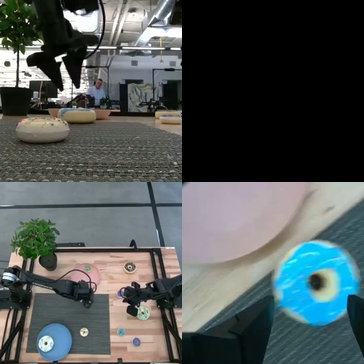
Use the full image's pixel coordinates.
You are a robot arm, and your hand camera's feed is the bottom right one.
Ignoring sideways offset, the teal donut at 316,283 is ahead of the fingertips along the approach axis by 50mm.
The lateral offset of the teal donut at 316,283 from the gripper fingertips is 8mm to the right.
